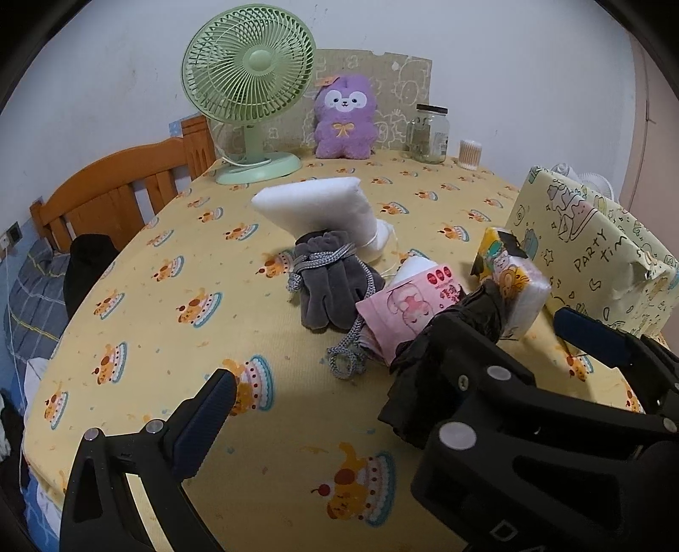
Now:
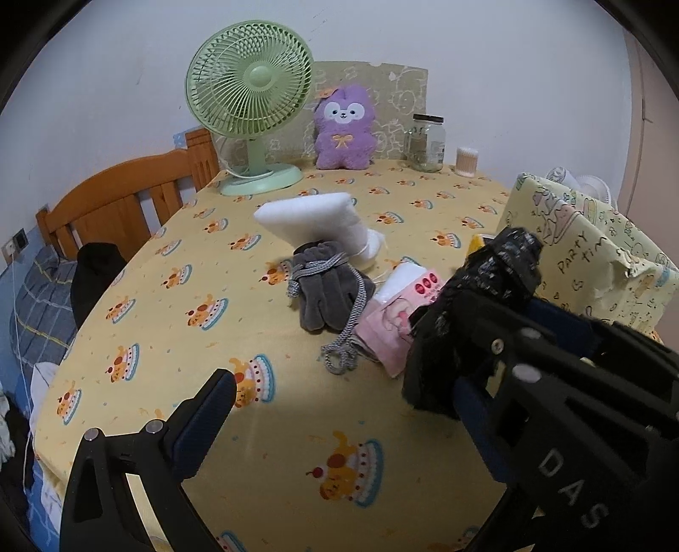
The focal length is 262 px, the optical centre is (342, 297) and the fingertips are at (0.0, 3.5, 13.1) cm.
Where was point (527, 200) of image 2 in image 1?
[541, 194]
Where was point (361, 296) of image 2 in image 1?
[370, 292]
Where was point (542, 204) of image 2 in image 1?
[557, 198]
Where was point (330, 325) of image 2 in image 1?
[335, 323]
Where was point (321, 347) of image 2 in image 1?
[327, 349]
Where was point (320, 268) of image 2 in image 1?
[326, 261]
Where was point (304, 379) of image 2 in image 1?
[305, 384]
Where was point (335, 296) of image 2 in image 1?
[342, 291]
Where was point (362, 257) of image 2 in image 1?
[370, 248]
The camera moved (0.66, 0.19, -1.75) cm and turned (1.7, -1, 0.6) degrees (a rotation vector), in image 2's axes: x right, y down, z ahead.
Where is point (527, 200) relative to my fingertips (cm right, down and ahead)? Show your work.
In image 1: (541, 194)
Lens distortion: too large to triangulate
Depth by eye ≈ 18.8 cm
Right of the camera ≈ 17.3 cm
Down from the camera ≈ -9.1 cm
Offset = (right, down, depth) − fingertips = (17.3, -9.1, 18.8) − (0.0, 3.5, 13.1) = (17.3, -12.6, 5.7) cm
Between the fingers? no
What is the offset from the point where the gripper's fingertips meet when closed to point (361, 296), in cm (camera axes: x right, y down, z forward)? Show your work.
In image 1: (370, 292)
Lens distortion: small
With the camera's turn undone = (370, 292) rotated by (-1.7, 1, -0.6) degrees = (375, 299)
Disparity in x = 375 − 361 = 14 px
Pixels from centre = 375 − 342 = 33 px
Depth = (focal length × move right − pixels from centre × move ahead) ÷ disparity = (262 × 0.66 − 33 × (-1.75)) ÷ 14 = (172.92 − (-57.75)) ÷ 14 = 230.67 ÷ 14 = 16.5 cm
Right of the camera = (x − centre x) × depth ÷ focal length = (361 − 342) × 16.5 ÷ 262 = 1.2 cm
Down from the camera = (y − centre y) × depth ÷ focal length = (296 − 297) × 16.5 ÷ 262 = -0.1 cm
Offset = (right, down, depth) − fingertips = (1.2, -0.1, 16.5) − (0.0, 3.5, 13.1) = (1.2, -3.6, 3.4) cm
Between the fingers? no
